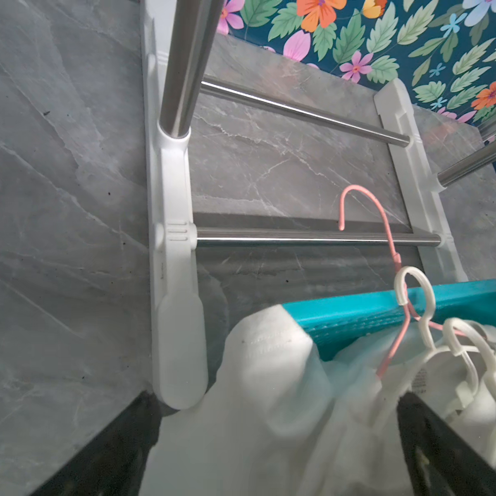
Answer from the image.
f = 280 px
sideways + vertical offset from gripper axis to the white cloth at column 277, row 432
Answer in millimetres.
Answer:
left: 2mm / down: 49mm
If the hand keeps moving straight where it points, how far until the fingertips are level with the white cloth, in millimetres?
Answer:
21mm
